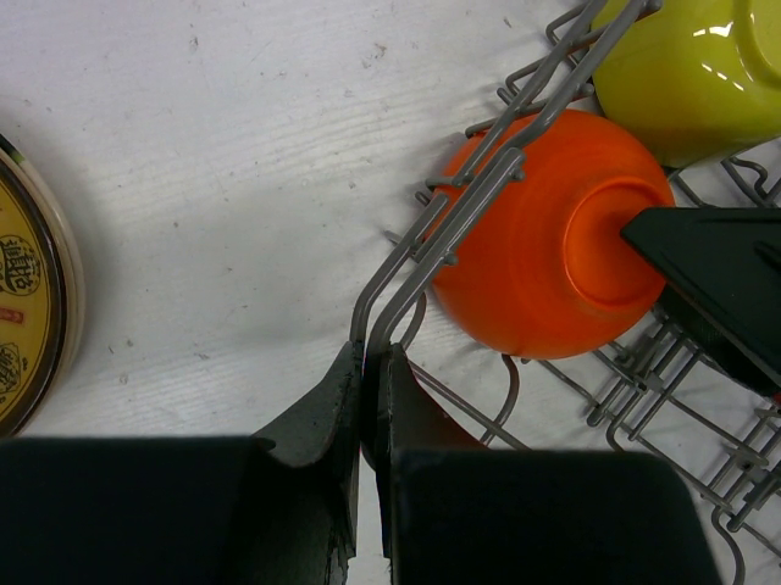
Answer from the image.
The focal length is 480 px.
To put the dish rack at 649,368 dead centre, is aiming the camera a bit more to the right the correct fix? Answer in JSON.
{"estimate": "yes"}

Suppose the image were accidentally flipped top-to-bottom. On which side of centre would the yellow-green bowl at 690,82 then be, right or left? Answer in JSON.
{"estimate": "right"}

